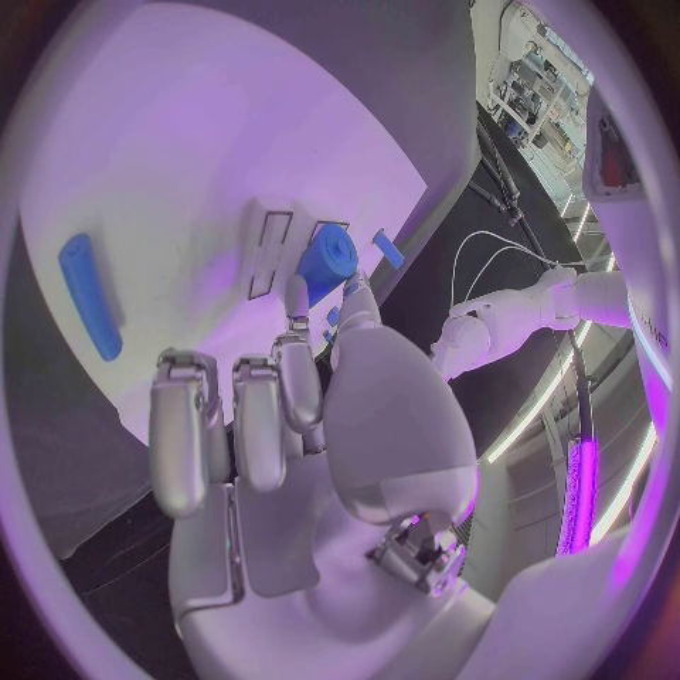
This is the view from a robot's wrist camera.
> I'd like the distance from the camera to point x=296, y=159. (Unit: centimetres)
8.7 centimeters
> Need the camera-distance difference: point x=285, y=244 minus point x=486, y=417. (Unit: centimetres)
-76.3 centimeters
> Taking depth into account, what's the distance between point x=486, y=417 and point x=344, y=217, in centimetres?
123.1 centimeters
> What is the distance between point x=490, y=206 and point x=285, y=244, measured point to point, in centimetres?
74.9 centimeters
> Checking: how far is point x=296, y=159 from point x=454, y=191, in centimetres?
54.1 centimeters
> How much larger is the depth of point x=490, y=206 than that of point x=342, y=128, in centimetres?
37.8 centimeters
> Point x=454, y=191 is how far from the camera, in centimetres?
41.0 centimeters
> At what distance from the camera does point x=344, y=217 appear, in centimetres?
15.9 centimeters
